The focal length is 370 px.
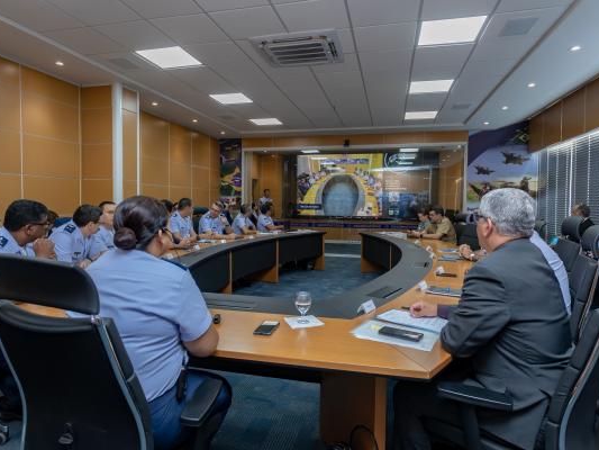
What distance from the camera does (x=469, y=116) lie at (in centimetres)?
768

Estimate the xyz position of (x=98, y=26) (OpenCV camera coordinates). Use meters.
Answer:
(-2.11, -2.08, 3.88)

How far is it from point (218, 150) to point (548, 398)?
1023 centimetres

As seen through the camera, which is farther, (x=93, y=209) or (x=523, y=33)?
(x=523, y=33)

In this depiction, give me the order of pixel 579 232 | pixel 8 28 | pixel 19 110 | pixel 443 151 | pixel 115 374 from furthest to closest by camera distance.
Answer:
pixel 443 151
pixel 19 110
pixel 8 28
pixel 579 232
pixel 115 374

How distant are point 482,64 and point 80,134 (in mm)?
6013

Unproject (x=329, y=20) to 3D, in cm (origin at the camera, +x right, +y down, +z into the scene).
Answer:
(30, -204, 369)

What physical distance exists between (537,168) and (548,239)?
192 centimetres

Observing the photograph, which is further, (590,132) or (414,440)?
(590,132)

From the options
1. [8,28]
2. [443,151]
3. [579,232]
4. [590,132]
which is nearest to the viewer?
[579,232]

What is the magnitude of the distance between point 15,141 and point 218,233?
3.05 metres

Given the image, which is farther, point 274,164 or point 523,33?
point 274,164

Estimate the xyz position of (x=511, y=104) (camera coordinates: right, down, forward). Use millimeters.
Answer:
(3890, -2212, 6709)

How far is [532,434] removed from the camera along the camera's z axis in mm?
1170

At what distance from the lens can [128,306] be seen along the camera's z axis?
46.6 inches

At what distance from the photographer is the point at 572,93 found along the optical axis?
6.44 meters

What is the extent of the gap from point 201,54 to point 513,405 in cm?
477

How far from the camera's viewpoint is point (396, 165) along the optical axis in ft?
35.8

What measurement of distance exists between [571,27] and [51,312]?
514 cm

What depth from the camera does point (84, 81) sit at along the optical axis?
220 inches

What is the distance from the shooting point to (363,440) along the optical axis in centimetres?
163

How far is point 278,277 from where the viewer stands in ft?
20.2

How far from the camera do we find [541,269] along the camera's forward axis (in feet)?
4.22
